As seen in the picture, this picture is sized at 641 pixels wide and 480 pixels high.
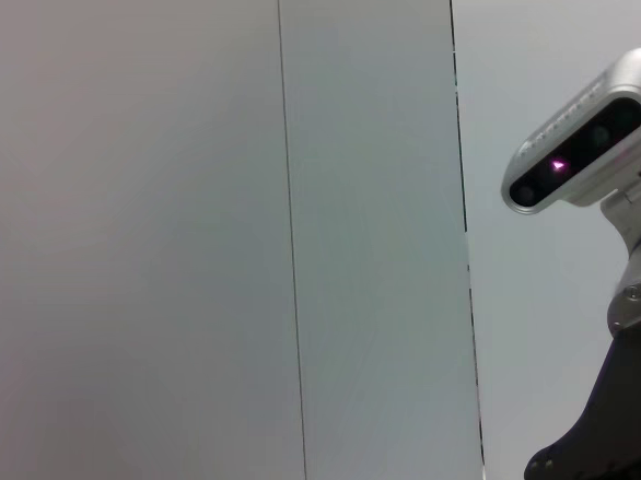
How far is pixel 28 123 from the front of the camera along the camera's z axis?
0.44 metres

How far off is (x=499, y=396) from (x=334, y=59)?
537mm

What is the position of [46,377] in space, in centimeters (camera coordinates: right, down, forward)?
(-18.1, 9.1, 44.0)

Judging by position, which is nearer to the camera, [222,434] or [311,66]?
[222,434]

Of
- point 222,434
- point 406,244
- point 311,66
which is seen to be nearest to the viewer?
point 222,434

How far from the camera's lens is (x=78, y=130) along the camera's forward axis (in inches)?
18.36

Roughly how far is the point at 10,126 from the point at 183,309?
0.19m

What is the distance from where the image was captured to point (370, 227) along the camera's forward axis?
76.8 cm

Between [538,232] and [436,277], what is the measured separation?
15.8cm

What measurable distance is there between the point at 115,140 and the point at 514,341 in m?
0.66

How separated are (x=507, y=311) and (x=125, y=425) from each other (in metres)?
0.62

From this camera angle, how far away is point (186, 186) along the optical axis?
1.785ft

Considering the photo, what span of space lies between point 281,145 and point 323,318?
0.602 feet

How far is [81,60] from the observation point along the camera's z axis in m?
0.47

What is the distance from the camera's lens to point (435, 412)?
875mm

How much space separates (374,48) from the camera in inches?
31.07

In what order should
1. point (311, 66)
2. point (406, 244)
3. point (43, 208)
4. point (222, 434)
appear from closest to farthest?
point (43, 208) < point (222, 434) < point (311, 66) < point (406, 244)

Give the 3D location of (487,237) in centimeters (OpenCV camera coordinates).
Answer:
(23.9, -0.3, 96.2)

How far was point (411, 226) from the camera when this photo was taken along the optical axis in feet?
2.77

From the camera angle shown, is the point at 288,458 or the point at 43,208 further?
the point at 288,458

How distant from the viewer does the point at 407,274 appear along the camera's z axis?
83.3cm

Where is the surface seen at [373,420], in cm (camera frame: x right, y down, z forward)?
(6.0, 20.5, 75.7)

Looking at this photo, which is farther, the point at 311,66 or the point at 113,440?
the point at 311,66
